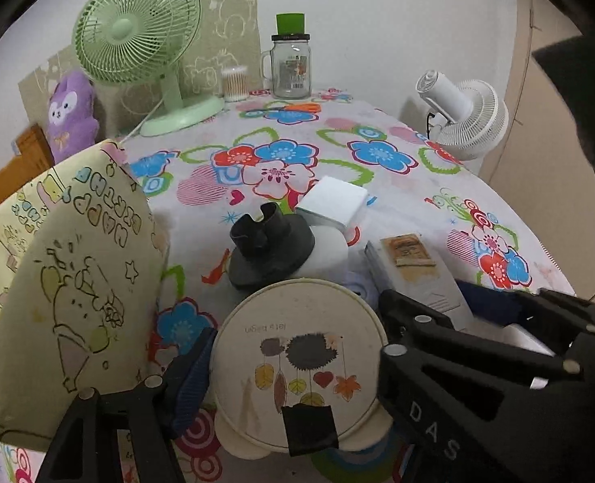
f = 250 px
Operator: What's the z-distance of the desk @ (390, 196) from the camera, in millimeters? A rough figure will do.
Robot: 213 millimeters
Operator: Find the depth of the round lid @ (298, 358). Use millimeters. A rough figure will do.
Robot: 87 millimeters
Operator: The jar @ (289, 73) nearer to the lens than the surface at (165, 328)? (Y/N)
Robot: N
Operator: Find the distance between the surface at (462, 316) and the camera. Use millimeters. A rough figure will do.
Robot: 111 millimeters
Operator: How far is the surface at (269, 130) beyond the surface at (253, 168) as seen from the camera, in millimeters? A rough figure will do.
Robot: 73 millimeters
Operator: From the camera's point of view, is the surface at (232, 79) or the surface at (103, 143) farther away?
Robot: The surface at (232, 79)
